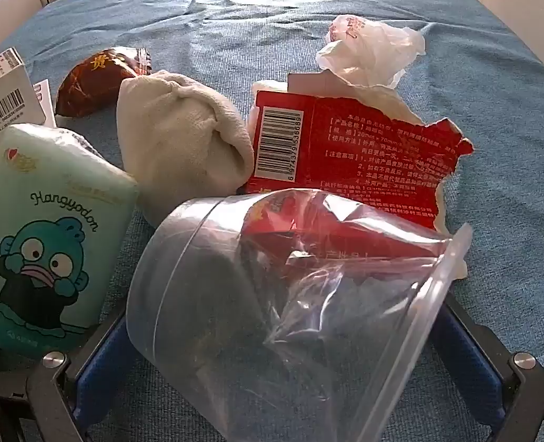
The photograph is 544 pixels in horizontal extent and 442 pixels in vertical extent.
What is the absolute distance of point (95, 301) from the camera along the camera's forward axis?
0.10 metres

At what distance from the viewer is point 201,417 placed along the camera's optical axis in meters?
0.09

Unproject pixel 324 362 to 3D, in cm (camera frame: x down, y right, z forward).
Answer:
(3.3, 1.2, 7.0)

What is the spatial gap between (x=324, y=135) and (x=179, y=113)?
0.188 feet

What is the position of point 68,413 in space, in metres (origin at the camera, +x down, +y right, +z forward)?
(0.043, -0.045, 0.051)

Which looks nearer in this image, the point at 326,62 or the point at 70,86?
the point at 326,62

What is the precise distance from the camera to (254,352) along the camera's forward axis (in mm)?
74

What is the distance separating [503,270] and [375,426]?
0.10m

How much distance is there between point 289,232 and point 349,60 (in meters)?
0.10

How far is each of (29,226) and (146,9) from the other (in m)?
0.31

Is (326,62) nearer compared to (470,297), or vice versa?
(470,297)

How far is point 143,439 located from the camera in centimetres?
8.8

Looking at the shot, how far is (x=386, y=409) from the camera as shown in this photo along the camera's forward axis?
61 mm

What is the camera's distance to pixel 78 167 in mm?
89

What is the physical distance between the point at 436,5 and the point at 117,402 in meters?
0.42

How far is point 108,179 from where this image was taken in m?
0.10

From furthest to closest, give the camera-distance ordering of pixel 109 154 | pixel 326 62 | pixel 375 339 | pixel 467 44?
pixel 467 44
pixel 109 154
pixel 326 62
pixel 375 339

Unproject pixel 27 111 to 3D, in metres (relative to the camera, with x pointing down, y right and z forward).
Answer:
(-0.047, -0.115, 0.112)

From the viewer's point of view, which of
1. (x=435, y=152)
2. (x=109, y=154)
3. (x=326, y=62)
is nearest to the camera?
(x=435, y=152)

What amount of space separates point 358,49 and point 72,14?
1.371 ft

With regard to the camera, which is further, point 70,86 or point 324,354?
point 70,86

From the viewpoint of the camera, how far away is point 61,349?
8.9 centimetres

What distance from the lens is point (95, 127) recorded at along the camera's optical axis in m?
0.17
